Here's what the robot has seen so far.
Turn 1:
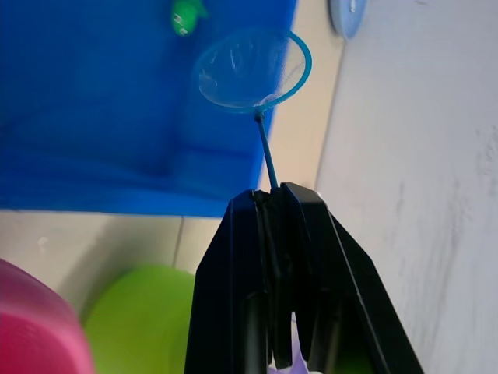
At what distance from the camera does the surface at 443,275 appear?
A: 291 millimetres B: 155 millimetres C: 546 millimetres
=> C
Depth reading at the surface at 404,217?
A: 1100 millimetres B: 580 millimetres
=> B
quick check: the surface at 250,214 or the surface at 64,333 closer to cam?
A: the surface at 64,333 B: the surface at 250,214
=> B
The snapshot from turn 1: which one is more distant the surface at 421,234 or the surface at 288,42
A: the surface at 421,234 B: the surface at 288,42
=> A
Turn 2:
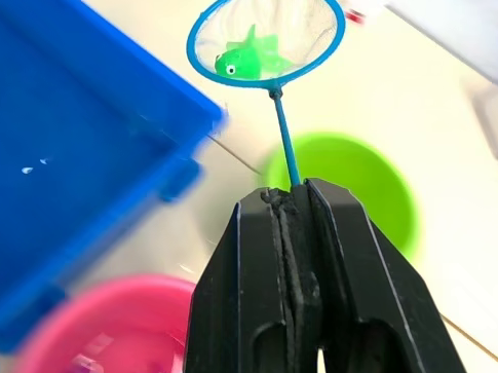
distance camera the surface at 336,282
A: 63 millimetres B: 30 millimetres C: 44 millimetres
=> A
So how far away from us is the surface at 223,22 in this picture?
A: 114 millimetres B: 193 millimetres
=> B
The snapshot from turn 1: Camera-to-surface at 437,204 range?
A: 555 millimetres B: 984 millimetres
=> A
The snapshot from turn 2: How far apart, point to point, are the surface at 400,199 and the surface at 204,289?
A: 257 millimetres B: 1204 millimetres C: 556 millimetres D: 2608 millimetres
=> A
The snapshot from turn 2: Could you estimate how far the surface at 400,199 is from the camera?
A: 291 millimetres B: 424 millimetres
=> A
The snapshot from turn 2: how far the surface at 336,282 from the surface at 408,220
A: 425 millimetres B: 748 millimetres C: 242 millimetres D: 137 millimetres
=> C
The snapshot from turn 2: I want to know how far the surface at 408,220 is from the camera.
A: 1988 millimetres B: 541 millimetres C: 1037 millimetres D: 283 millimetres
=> D
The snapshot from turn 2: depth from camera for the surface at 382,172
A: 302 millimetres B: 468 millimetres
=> A
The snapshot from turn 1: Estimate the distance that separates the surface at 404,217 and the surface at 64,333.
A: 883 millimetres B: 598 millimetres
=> B
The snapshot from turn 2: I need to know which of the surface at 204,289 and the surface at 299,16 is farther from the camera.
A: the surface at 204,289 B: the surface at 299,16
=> B
